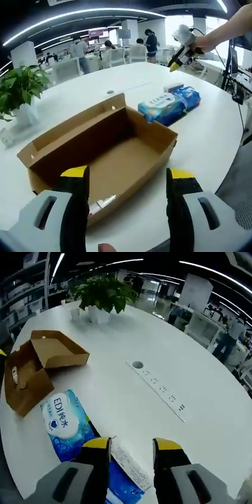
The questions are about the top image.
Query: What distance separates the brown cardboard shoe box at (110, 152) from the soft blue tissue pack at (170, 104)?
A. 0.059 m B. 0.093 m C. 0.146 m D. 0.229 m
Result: D.
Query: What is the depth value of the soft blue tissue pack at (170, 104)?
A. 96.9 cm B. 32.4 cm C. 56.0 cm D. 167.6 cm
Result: B.
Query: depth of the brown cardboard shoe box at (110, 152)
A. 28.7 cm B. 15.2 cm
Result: A.
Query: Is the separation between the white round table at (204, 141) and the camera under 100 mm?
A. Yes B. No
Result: B.
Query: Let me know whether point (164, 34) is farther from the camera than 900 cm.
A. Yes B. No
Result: B.
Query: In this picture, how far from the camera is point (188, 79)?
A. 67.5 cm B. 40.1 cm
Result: A.
